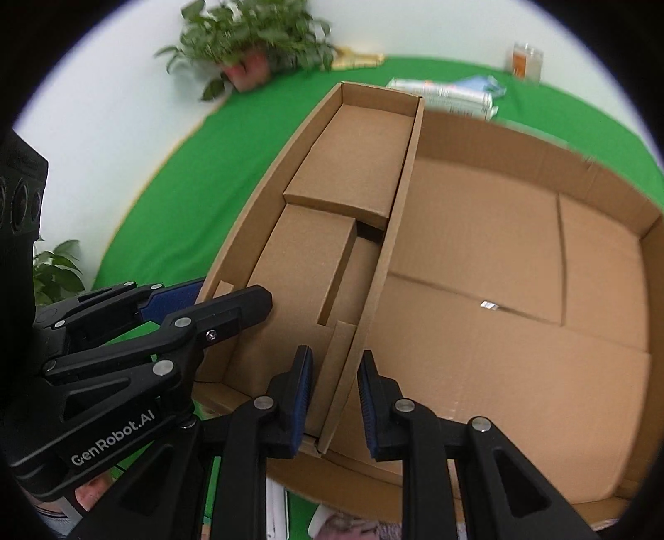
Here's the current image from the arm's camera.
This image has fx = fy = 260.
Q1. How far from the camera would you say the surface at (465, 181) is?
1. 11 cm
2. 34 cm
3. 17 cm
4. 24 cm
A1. 4. 24 cm

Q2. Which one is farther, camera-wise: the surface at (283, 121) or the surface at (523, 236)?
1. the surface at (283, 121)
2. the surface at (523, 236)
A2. 1. the surface at (283, 121)

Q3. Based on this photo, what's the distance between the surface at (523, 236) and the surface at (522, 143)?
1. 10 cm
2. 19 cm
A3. 1. 10 cm

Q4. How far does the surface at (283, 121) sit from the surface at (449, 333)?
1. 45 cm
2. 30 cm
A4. 1. 45 cm

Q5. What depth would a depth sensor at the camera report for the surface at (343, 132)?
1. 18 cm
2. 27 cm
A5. 1. 18 cm

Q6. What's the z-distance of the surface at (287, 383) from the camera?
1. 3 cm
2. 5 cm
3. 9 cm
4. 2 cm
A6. 3. 9 cm

